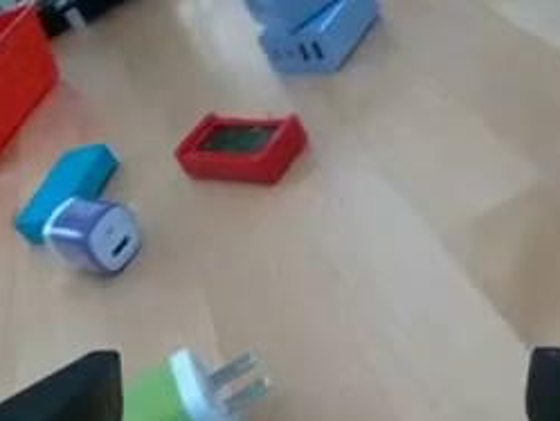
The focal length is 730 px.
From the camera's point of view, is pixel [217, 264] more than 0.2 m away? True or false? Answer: True.
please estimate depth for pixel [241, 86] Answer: 0.440 m.
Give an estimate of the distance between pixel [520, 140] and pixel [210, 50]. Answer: 0.259 m.
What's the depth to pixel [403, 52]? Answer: 0.389 m.
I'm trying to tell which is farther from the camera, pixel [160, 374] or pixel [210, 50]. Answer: Pixel [210, 50].
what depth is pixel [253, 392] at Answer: 0.251 m.
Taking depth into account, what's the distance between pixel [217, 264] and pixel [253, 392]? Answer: 0.085 m.
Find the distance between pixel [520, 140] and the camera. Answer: 0.299 m.
